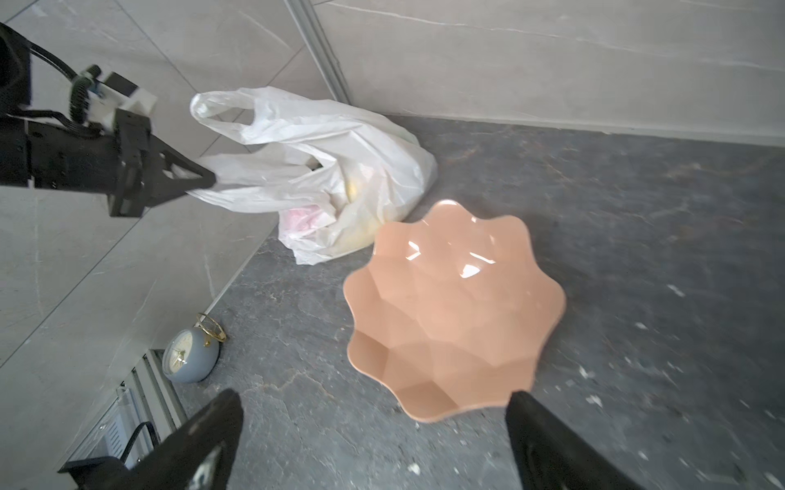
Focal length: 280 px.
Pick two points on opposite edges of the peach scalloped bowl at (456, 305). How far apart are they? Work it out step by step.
Actual size ≈ 23.5 cm
Opposite edges: (354, 366), (535, 262)
Size in the image = √((535 - 354)² + (366 - 262)²) = 209 px
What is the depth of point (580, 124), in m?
0.446
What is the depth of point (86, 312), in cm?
50.3
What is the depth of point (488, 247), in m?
0.364
